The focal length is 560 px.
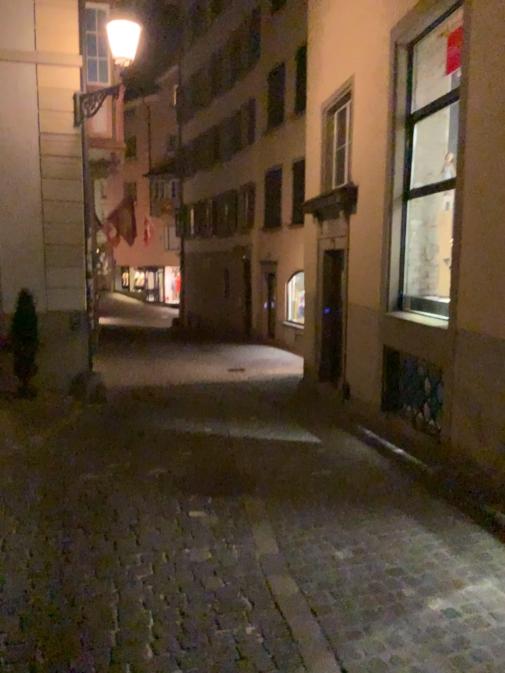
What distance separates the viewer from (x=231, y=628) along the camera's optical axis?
267 cm

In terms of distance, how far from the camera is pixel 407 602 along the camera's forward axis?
2891mm

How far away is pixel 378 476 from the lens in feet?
15.9

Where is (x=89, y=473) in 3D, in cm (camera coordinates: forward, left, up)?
(491, 142, -126)

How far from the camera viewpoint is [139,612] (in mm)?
2783

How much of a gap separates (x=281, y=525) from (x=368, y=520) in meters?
0.61

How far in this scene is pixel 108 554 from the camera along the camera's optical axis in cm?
337

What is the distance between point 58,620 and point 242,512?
1.67 metres

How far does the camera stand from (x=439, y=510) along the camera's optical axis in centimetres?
409

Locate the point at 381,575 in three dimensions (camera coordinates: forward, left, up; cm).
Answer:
(316, -73, -139)

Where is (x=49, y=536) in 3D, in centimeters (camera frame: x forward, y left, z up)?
(360, 130, -133)

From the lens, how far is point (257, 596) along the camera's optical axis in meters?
2.98

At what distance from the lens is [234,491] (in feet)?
15.0

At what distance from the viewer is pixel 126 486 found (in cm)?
462
